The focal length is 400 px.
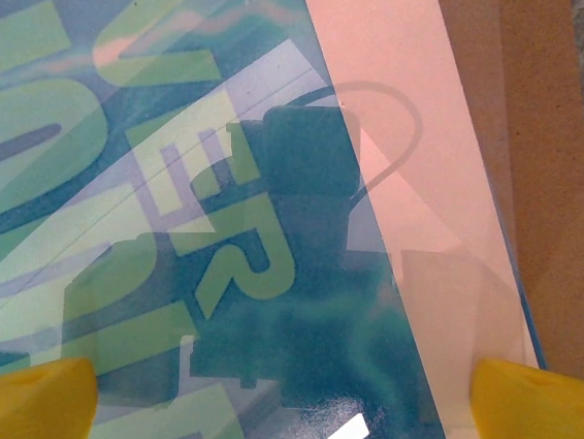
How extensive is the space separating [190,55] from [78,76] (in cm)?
2.5

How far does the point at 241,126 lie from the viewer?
8.8cm

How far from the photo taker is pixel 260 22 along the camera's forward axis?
85 millimetres

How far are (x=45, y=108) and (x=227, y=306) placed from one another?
0.196ft

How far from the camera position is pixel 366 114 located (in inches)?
3.43

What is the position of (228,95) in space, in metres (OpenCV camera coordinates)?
(-0.014, -0.027, 0.087)

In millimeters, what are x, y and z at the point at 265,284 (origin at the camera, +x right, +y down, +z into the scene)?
(-6, 15, 93)

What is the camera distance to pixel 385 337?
0.309 ft

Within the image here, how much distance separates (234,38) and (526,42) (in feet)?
0.201

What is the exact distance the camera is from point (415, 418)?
0.318ft

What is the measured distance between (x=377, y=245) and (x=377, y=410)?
4.1 cm

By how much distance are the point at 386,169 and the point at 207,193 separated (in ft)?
0.130

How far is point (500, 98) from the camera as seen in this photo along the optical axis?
0.285ft

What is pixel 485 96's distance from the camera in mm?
87

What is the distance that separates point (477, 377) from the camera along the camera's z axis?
0.302 ft

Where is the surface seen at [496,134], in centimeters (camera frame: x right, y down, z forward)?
(4.4, -1.8, 8.8)

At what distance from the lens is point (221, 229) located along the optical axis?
0.091m

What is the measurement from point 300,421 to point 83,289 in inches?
2.41
